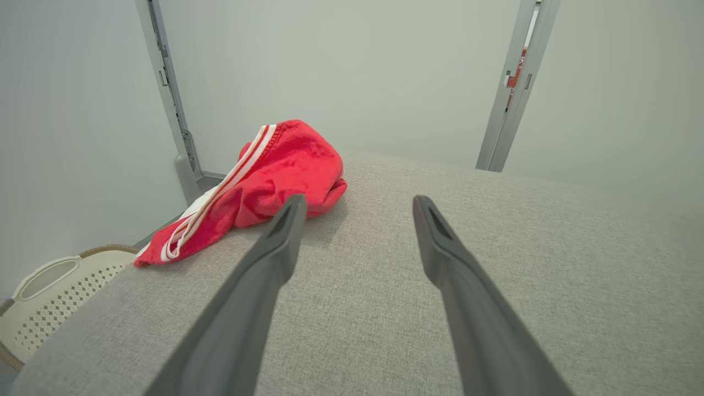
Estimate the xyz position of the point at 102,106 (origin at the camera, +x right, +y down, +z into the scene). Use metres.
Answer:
(-0.509, -0.167, 0.531)

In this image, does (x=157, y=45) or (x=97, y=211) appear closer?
(x=97, y=211)

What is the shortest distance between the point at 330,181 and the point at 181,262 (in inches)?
6.57

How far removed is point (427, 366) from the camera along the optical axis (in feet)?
0.610

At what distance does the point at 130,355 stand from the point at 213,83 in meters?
0.849

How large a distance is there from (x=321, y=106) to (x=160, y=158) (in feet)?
1.469

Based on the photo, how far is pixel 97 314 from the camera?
218 millimetres

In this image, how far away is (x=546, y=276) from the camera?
9.70 inches

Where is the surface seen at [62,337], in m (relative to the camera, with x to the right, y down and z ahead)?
(-0.236, 0.122, 0.204)

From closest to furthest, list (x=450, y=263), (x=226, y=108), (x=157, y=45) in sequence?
(x=450, y=263) < (x=157, y=45) < (x=226, y=108)

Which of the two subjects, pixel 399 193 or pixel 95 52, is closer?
pixel 399 193

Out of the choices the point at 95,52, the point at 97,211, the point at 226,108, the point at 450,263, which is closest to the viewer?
the point at 450,263

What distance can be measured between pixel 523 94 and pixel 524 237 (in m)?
0.500

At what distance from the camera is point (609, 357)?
0.610ft

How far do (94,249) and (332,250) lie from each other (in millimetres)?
601

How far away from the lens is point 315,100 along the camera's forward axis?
2.582ft

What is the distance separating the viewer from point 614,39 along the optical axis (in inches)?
21.19

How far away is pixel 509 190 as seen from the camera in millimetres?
390

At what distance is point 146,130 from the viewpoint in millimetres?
631

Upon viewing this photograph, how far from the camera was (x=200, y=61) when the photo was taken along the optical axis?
0.823 m

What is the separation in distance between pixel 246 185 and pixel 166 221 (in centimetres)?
62.8

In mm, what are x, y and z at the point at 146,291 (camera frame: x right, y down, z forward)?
(-183, 93, 235)

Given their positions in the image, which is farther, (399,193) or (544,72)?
(544,72)
